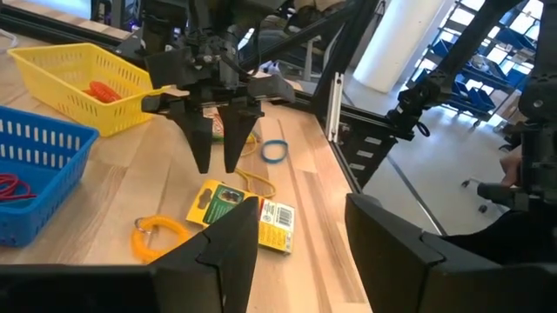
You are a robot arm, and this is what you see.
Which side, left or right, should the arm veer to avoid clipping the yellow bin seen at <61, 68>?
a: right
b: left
a: right
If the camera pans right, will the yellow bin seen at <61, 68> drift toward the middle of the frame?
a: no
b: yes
a: no
